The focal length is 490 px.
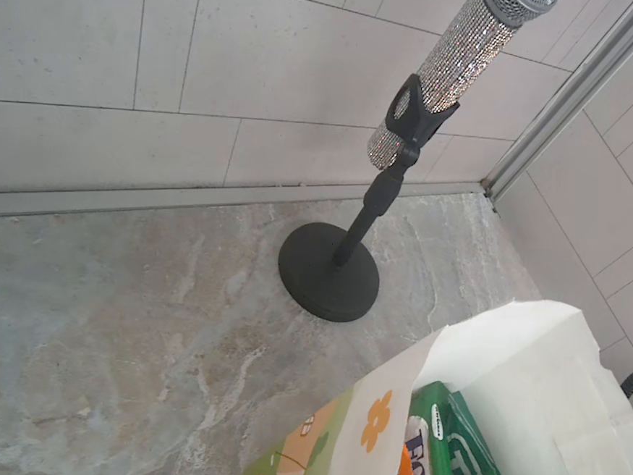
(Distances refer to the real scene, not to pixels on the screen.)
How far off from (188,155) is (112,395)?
8.98 inches

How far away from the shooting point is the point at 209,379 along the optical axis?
1.379 feet

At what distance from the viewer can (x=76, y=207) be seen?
1.544 feet

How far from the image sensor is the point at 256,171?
57.2cm

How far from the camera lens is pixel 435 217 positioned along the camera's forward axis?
0.66 m

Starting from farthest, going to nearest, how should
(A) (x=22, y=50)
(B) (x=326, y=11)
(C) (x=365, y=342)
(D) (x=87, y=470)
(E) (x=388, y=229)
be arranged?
(E) (x=388, y=229), (C) (x=365, y=342), (B) (x=326, y=11), (A) (x=22, y=50), (D) (x=87, y=470)

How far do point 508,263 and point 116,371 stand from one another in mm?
508

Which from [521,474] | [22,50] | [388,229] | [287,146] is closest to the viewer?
[521,474]

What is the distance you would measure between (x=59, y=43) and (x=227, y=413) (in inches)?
10.86

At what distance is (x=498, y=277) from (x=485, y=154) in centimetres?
19.5

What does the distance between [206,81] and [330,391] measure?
0.28 meters

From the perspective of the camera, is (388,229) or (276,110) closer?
(276,110)

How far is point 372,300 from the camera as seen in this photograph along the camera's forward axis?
522 millimetres

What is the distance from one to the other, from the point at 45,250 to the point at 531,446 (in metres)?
0.39

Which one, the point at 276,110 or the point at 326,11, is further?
the point at 276,110

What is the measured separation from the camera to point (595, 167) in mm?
660

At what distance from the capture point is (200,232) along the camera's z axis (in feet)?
1.65

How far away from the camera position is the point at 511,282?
0.65 meters

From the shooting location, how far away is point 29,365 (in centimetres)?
38.4

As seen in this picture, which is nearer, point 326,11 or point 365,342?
point 326,11

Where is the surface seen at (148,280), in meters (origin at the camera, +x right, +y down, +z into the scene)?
(-0.137, 0.039, 0.454)

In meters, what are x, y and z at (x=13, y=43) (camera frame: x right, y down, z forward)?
(-0.192, -0.115, 0.395)

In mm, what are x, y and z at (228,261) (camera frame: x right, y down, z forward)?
(-79, 25, 494)
